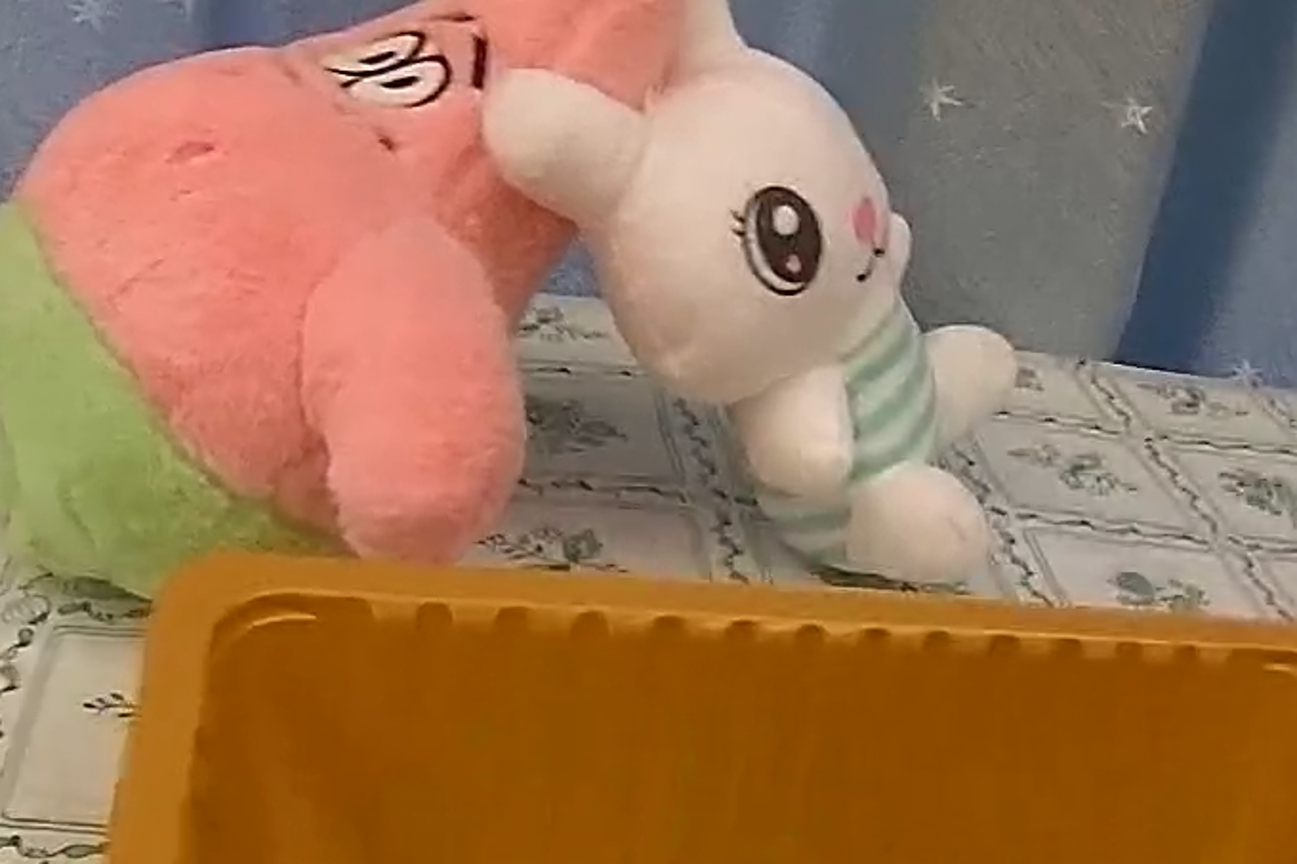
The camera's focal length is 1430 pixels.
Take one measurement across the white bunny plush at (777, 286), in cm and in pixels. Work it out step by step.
Physical size ≈ 16.0 cm
Edge pixels: (647, 107), (979, 564)
Apparent size = sqrt((979 - 647)^2 + (564 - 107)^2) = 565 px
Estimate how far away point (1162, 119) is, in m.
0.566
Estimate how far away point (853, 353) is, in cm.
40.3
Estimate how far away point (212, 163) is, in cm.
31.6
